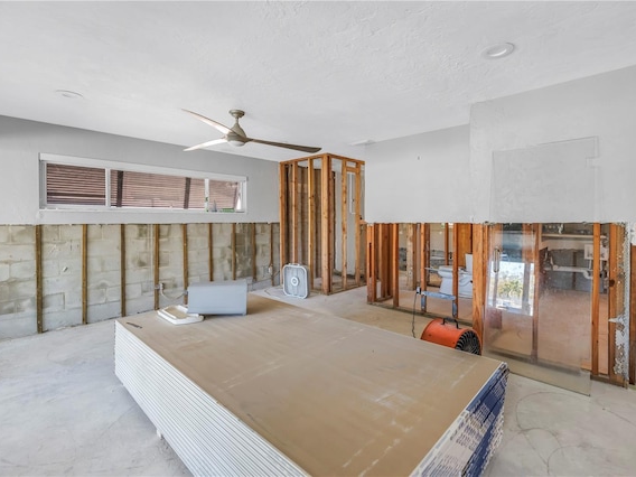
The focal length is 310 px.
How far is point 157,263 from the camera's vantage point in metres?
4.88

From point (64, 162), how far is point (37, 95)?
1.29m

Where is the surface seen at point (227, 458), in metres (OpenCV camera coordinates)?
(-0.40, 0.98, 1.37)

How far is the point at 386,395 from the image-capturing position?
1.54 metres

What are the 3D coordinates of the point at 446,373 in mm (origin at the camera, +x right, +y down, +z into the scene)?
(732, 770, 1738)

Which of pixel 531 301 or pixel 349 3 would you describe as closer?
pixel 349 3

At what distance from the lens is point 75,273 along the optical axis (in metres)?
4.20

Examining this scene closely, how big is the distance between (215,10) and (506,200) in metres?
2.94

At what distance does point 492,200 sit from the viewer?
314 centimetres

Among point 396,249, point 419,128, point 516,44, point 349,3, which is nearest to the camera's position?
point 349,3

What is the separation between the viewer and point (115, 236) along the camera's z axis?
4.51 m

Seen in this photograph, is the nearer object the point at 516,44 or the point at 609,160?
the point at 516,44

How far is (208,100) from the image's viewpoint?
314 centimetres

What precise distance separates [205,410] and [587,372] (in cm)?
311

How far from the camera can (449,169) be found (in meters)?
3.98

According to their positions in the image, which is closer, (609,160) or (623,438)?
(623,438)

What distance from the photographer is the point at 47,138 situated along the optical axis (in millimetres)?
3974

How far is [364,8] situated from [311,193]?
13.8 ft

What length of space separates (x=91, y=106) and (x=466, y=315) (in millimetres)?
5386

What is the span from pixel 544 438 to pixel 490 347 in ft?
4.30

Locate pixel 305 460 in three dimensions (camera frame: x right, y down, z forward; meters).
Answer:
(-0.05, 0.81, 1.12)

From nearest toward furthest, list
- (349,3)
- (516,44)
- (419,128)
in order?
(349,3), (516,44), (419,128)

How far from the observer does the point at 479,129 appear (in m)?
3.19
